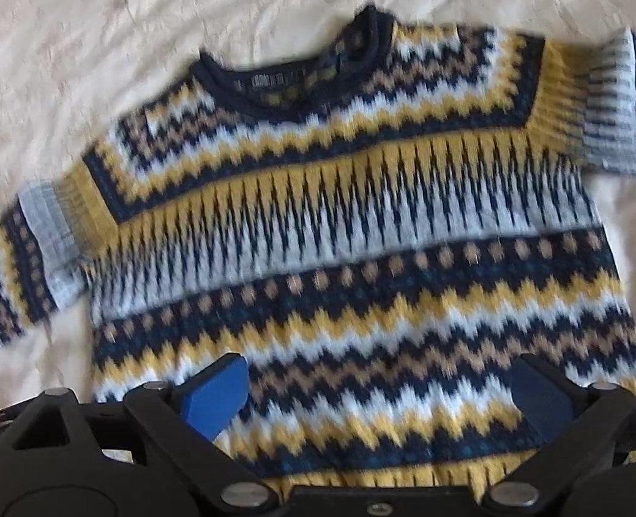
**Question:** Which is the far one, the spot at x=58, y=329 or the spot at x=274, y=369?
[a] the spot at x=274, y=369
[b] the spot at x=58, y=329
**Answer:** b

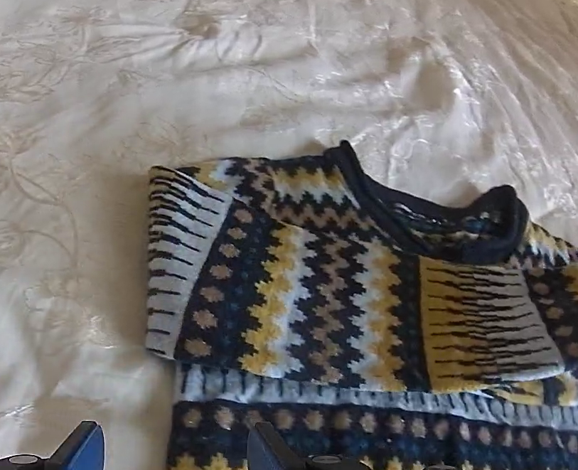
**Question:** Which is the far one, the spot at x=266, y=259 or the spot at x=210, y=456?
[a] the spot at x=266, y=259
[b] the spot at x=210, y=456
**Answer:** a

